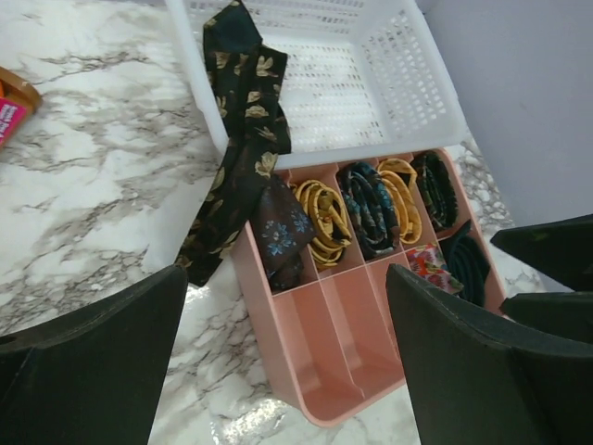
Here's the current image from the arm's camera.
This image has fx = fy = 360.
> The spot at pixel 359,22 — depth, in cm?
54.7 centimetres, roughly.
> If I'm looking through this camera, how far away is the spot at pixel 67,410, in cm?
It's about 7.5 centimetres away.
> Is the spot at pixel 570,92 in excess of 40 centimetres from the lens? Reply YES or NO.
YES
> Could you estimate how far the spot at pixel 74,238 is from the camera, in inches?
That's 12.8 inches.
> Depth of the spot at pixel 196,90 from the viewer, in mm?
308 millimetres, roughly.
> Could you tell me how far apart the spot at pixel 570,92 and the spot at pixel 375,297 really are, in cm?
The distance is about 49.8 centimetres.
